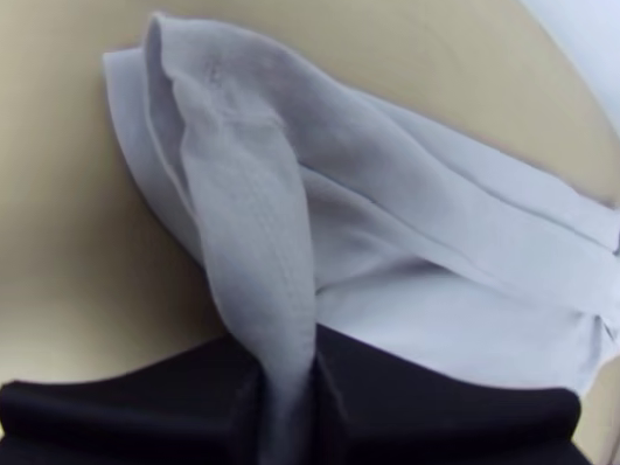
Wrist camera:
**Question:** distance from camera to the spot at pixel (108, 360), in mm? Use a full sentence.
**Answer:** The spot at pixel (108, 360) is at a depth of 90 mm.

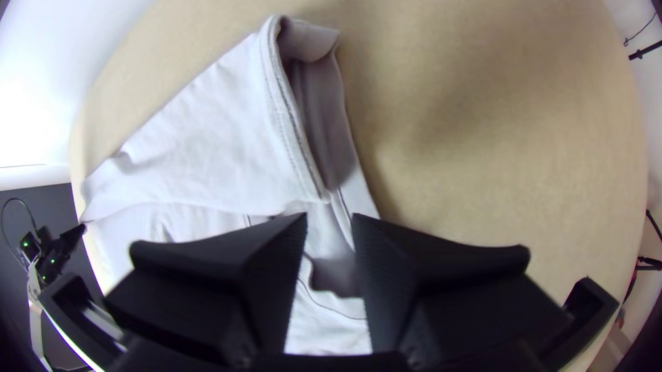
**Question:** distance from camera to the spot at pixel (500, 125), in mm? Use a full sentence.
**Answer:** The spot at pixel (500, 125) is at a depth of 117 mm.

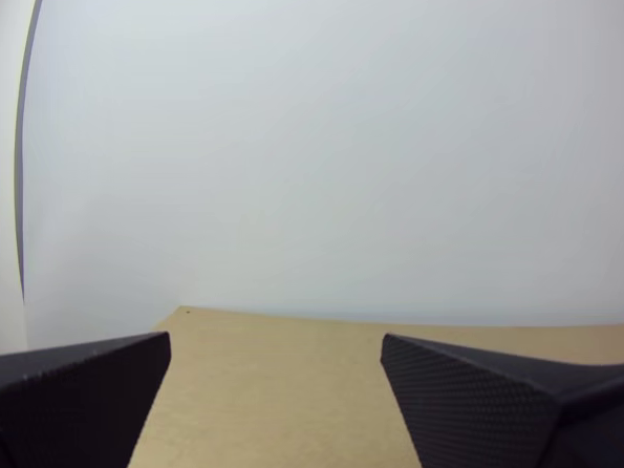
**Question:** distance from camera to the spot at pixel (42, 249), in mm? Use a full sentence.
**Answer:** The spot at pixel (42, 249) is at a depth of 580 mm.

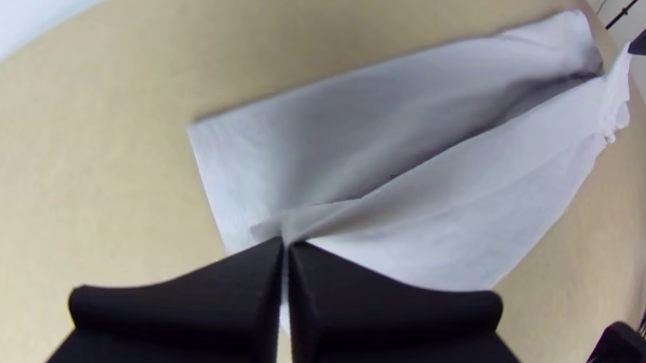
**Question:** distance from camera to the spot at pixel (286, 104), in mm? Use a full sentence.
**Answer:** The spot at pixel (286, 104) is at a depth of 234 mm.

